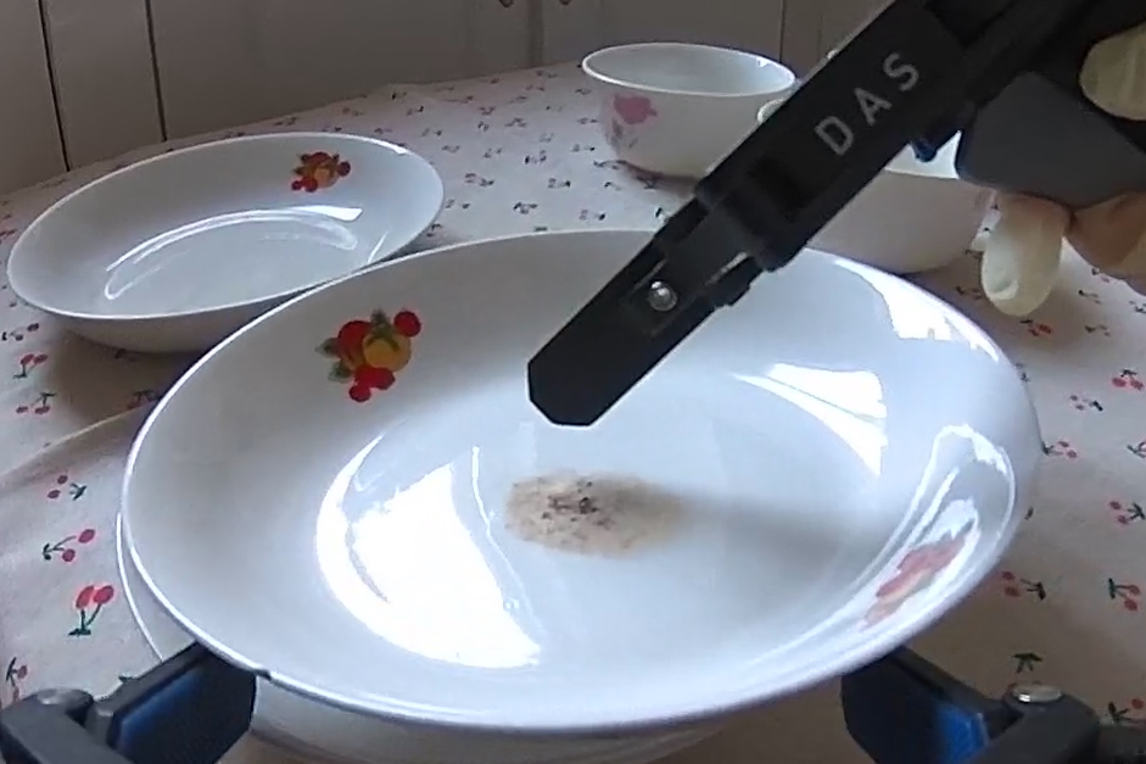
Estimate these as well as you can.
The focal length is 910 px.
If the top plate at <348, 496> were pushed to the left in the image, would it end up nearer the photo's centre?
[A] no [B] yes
A
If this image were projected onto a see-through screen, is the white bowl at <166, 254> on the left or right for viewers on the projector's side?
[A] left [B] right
A
